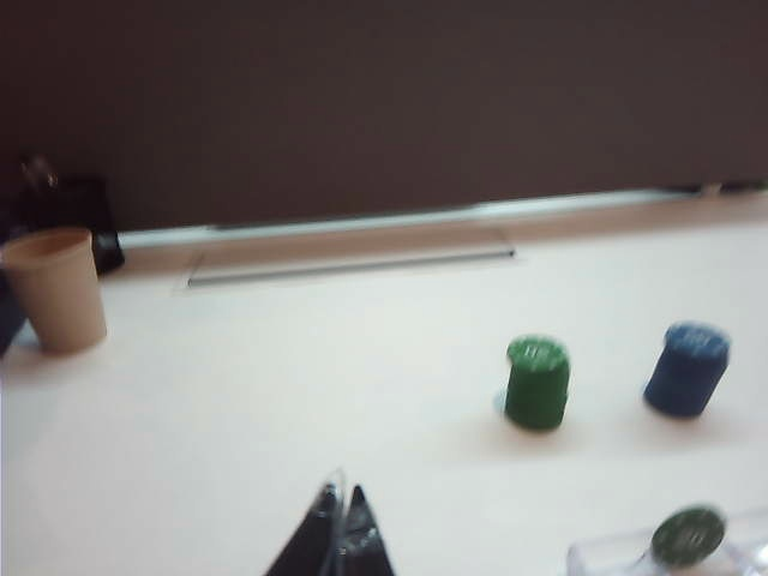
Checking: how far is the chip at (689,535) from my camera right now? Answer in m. 0.267
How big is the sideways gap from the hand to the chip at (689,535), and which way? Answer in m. right by 0.152
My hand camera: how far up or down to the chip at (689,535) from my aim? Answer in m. down by 0.155
